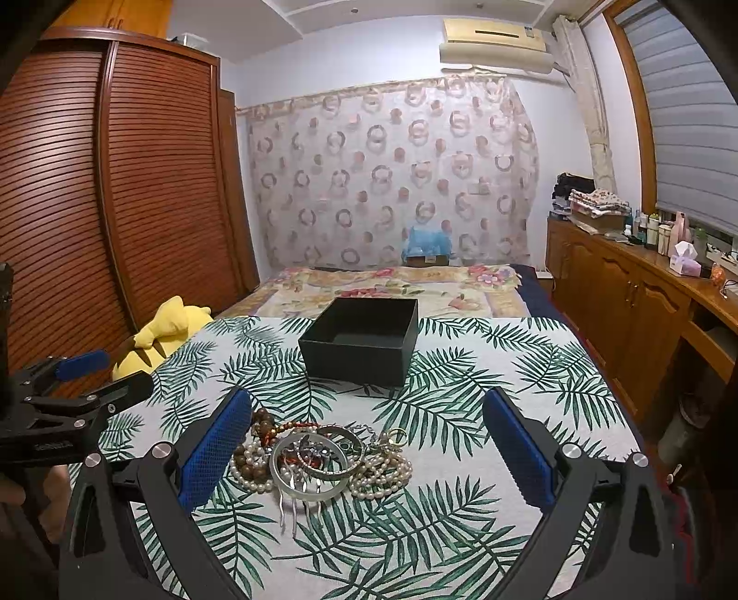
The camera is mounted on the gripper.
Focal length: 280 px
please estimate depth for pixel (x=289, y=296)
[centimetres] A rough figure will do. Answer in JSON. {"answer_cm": 138}
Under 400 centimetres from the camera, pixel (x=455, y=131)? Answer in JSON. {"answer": true}
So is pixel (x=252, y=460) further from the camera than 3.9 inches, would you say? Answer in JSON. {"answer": true}
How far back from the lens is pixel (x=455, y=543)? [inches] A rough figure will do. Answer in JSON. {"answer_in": 6}
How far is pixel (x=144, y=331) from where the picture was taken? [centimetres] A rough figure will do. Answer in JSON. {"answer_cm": 62}
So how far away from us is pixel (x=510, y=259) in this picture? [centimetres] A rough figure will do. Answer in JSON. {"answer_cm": 200}
